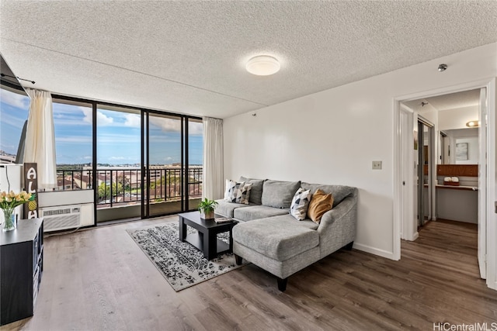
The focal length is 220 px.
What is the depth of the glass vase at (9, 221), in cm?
199.1
